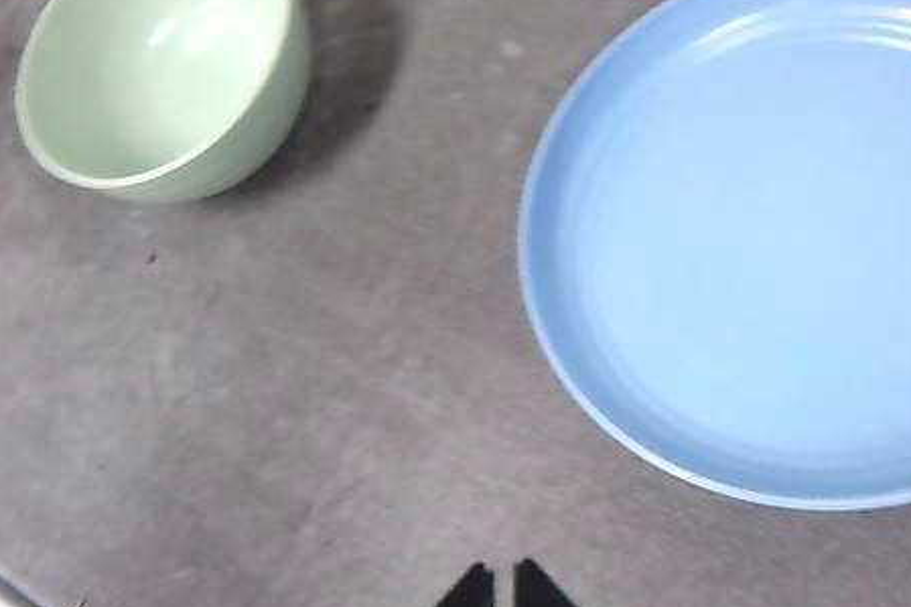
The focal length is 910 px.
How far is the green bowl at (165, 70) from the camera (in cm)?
41.0
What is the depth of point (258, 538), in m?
0.359
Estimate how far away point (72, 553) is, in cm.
38.6
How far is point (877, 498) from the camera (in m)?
0.273
